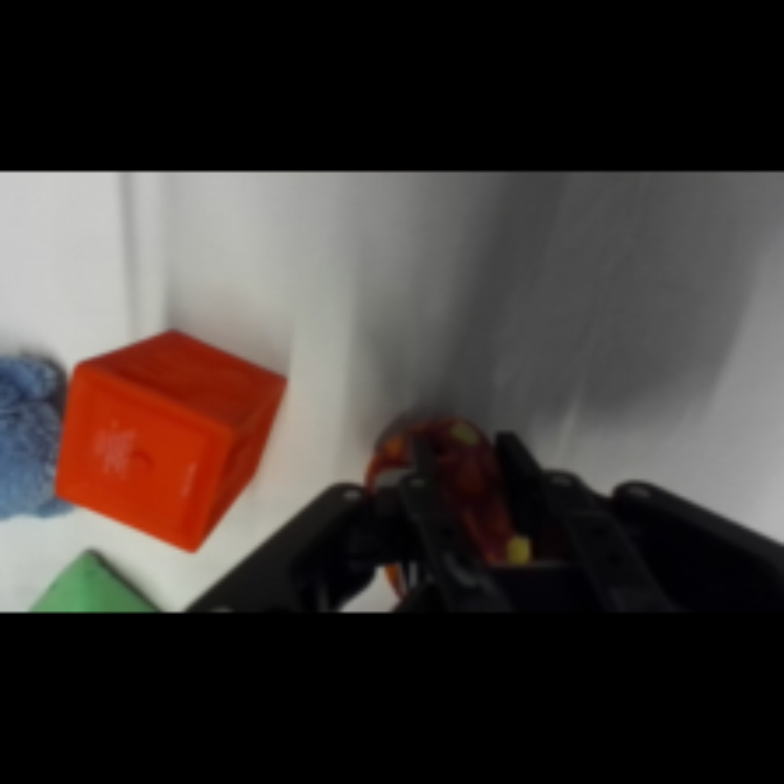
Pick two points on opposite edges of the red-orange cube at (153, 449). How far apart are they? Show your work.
True size ≈ 7.3 cm
Edge pixels: (123, 522), (198, 340)
Apparent size = √((198 − 123)² + (522 − 340)²) = 197 px
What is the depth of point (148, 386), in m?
0.137
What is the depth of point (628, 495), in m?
0.108
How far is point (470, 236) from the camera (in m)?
0.153
